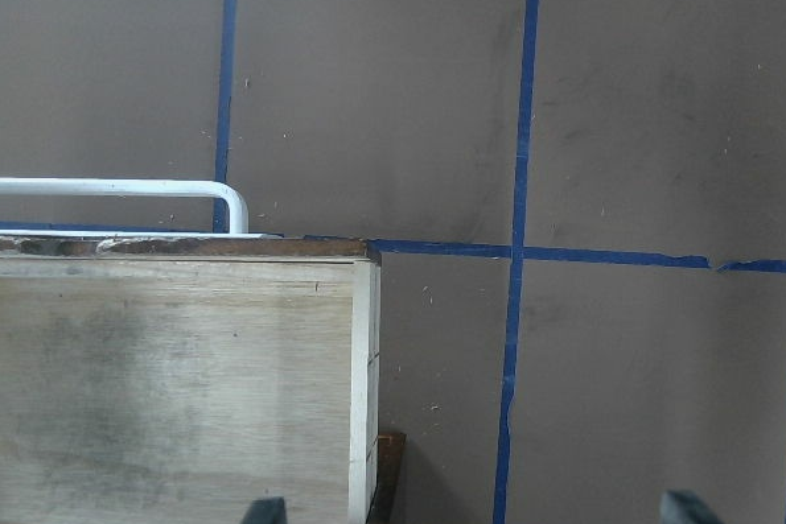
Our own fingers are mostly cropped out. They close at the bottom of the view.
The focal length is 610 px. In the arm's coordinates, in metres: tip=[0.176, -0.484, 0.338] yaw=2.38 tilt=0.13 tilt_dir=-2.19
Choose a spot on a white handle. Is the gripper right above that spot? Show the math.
White handle: at (193, 190)
Spot straight below the gripper: (451, 367)
Error right in the picture ≈ -0.151 m
Error up in the picture ≈ 0.123 m
Picture right, in the arm's axes = (cos(yaw), sin(yaw)) = (cos(2.38), sin(2.38)) = (-0.724, 0.690)
Picture up, in the arm's axes = (-sin(yaw), cos(yaw)) = (-0.690, -0.724)
Move = error right × picture right + error up × picture up = -0.151 × (-0.724, 0.690) + 0.123 × (-0.690, -0.724) = (0.024, -0.193) m
New position = tip + move = (0.176, -0.484) + (0.024, -0.193) = (0.200, -0.677) m
Length of the move = √(0.024² + (-0.193)²) = 0.194 m
Lined up (within 0.02 m)? 0.194 ≥ 0.02, so no
